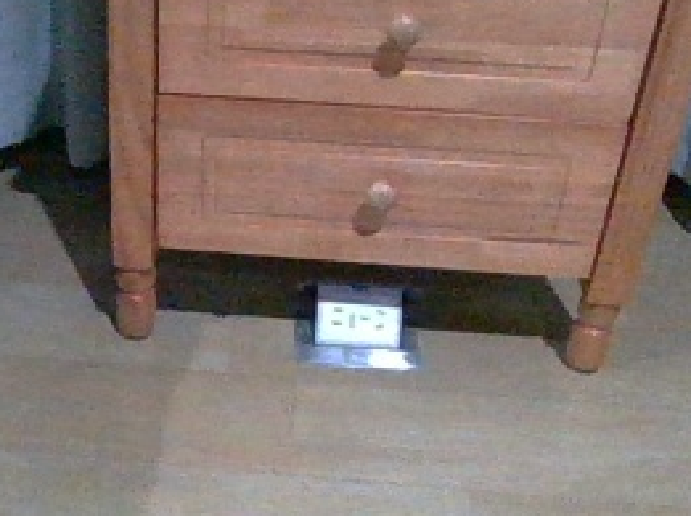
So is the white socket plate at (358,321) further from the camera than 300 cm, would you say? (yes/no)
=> No
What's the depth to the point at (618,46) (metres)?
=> Around 0.836 m.
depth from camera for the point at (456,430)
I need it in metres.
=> Its depth is about 0.921 m.
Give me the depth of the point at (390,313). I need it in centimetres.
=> 103.1 cm or so.
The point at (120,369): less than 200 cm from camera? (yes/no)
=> Yes
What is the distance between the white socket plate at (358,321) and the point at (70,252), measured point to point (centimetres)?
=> About 32.4 cm apart.
